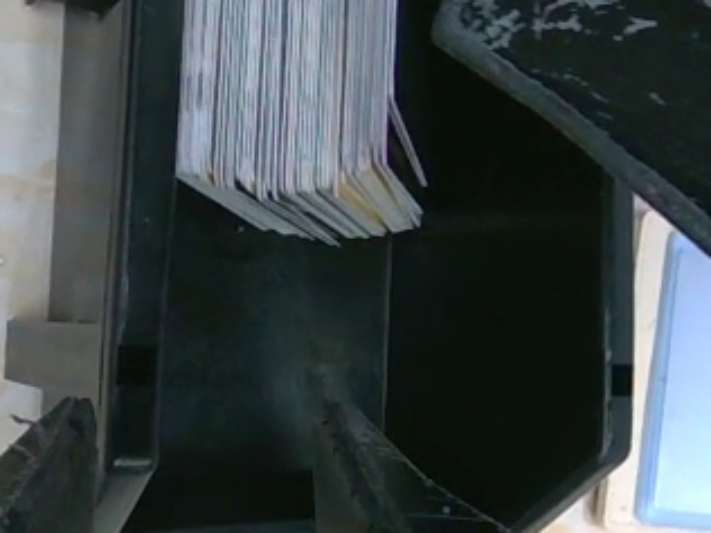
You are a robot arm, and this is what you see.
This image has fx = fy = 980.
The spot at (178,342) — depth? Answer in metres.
0.246 metres, roughly.
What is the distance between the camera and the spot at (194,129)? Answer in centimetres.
Close to 18.0 centimetres.
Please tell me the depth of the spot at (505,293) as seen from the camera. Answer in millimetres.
I'd estimate 246 millimetres.
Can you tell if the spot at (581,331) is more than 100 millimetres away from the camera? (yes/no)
yes
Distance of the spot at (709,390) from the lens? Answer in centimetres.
I'd estimate 35.7 centimetres.
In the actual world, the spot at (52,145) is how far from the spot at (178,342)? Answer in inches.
Looks like 2.3 inches.
